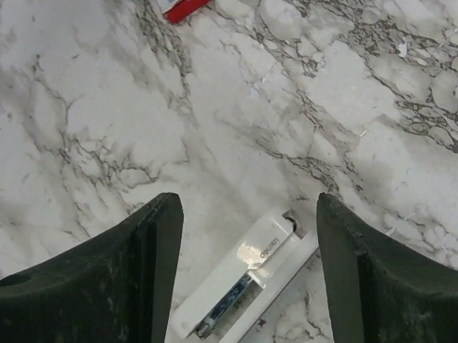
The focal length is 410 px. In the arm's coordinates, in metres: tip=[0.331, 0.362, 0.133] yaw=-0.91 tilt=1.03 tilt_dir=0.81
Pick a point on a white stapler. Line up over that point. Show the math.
White stapler: pixel (263, 262)
Where the gripper would land: (298, 204)
Gap right in the picture ≈ -0.017 m
Gap up in the picture ≈ -0.033 m
Picture right, in the arm's axes = (cos(yaw), sin(yaw)) = (cos(-0.91), sin(-0.91)) = (0.614, -0.790)
Picture up, in the arm's axes = (-sin(yaw), cos(yaw)) = (0.790, 0.614)
Move = gap right × picture right + gap up × picture up = -0.017 × (0.614, -0.790) + (-0.033) × (0.790, 0.614) = (-0.037, -0.007) m
Goal = tip + move = (0.331, 0.362) + (-0.037, -0.007) = (0.294, 0.355) m
Length of the move = √((-0.037)² + (-0.007)²) = 0.038 m
Lined up already (within 0.02 m)? 0.038 ≥ 0.02, so no
